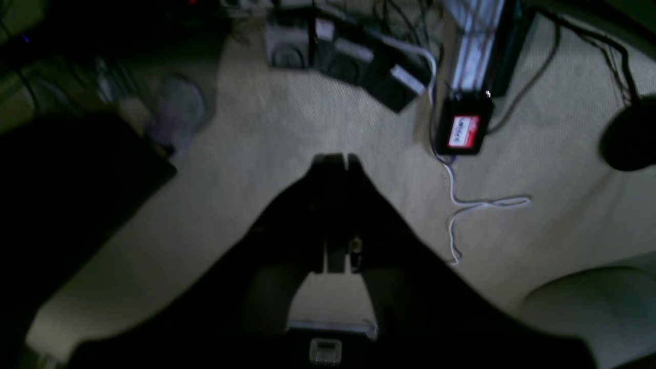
Query: In this picture, how far from the camera is the spot at (258, 195)? Report lengths in inches. Number only.
Result: 12
Query: In this picture, how far from the camera is the spot at (307, 152)? Report lengths in inches. Number only.
Result: 11
Query: In this picture, how far from the camera is the spot at (338, 140)? Report lengths in inches. Number only.
Result: 11
Query: In this picture, how far from the camera is the spot at (427, 110)? Report lengths in inches. Number only.
Result: 10
